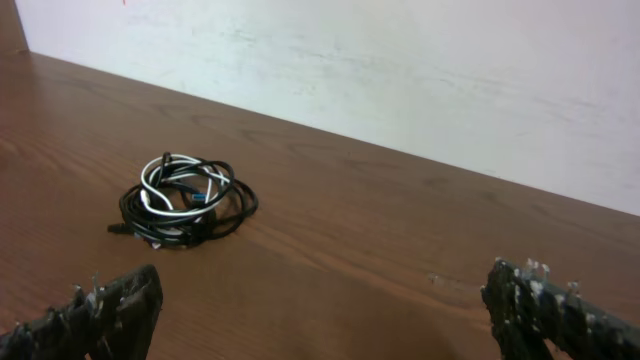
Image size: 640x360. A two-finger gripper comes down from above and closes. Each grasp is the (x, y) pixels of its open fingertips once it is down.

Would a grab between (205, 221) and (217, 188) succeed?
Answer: No

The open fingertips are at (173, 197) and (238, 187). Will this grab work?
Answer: Yes

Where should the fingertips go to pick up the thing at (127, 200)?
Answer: [[183, 203], [244, 196]]

